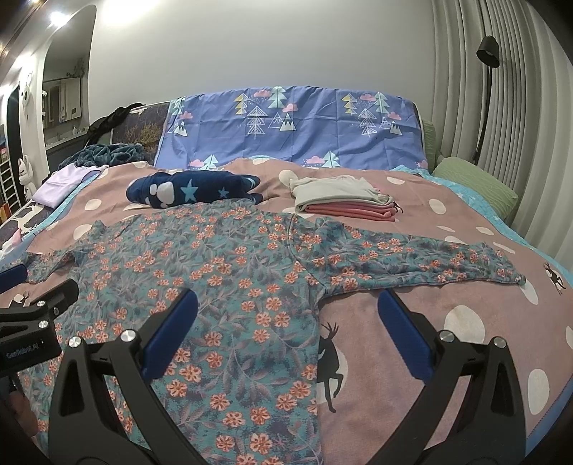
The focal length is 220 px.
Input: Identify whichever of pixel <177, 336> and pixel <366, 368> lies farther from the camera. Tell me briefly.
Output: Looks like pixel <366, 368>.
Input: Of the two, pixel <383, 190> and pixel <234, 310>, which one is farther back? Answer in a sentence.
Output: Pixel <383, 190> lies farther out.
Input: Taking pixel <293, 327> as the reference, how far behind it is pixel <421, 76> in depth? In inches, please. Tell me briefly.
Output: 31.7in behind.
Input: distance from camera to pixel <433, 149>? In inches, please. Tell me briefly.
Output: Close to 42.8in.
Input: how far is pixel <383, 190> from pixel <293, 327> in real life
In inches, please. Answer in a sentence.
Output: It's about 23.3in.
